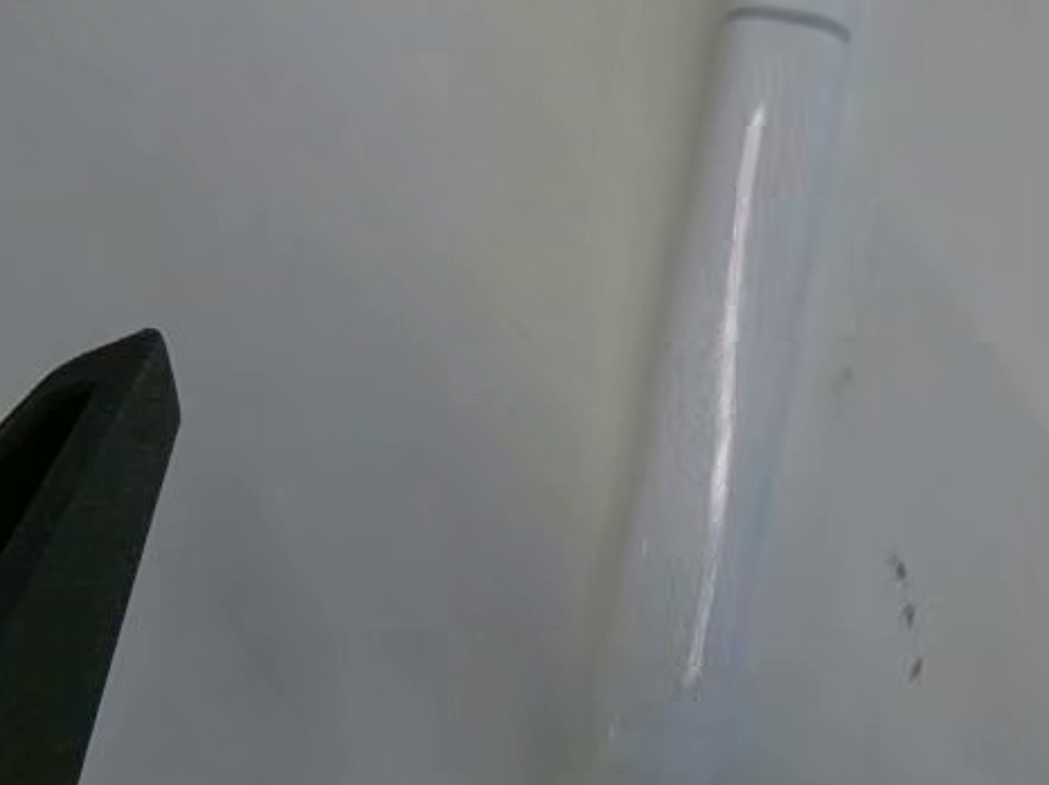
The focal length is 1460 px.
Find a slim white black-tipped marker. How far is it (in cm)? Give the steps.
Position in the image: (728, 410)
Opposite edges: (657, 363), (798, 390)
Size in the image = sqrt((798 - 657)^2 + (390 - 363)^2) = 144 px
Actual size ≈ 2.0 cm
Distance from the camera = focal length * actual size / size in the image = 1460 * 2.0 / 144 = 20.3 cm
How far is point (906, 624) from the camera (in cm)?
19.1
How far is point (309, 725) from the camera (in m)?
0.185
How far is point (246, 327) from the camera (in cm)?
19.7
